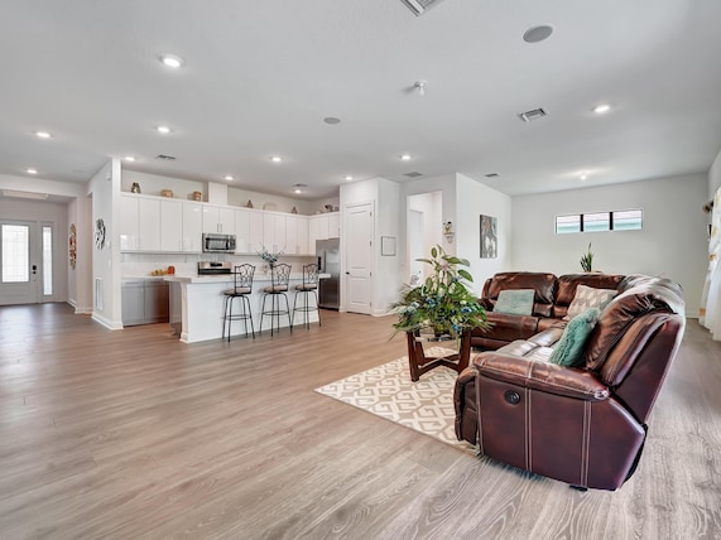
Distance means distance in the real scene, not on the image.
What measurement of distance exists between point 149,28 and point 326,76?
136 cm

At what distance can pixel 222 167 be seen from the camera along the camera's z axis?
20.5ft

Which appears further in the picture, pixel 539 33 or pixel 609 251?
pixel 609 251

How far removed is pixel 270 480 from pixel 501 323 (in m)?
3.04

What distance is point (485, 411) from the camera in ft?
6.17

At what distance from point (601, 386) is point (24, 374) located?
467 centimetres

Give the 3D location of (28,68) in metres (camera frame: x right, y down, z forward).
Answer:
(-2.84, -1.72, 3.00)

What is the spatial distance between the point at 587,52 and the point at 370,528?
11.7 feet

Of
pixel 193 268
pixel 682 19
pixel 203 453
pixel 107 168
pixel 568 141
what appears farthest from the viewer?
pixel 193 268

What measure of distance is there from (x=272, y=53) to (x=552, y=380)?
9.81 ft

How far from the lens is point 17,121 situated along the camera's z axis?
4.16 meters

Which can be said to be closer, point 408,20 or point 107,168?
point 408,20

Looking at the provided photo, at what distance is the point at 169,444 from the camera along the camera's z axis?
6.93 ft

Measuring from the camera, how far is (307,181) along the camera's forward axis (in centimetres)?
727

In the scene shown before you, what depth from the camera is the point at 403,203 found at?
767 cm

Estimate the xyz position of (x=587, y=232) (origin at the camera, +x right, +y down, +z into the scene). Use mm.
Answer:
(5241, -857, 8186)

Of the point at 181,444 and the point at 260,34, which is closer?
the point at 181,444

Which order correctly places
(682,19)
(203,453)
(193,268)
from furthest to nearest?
(193,268) → (682,19) → (203,453)

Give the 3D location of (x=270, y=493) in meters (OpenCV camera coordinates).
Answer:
(-0.42, 1.06, 1.67)

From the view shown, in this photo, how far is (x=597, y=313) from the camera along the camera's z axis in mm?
1953

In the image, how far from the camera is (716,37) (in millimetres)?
2652

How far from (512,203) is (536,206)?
1.90 ft

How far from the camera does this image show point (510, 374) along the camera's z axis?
1780mm
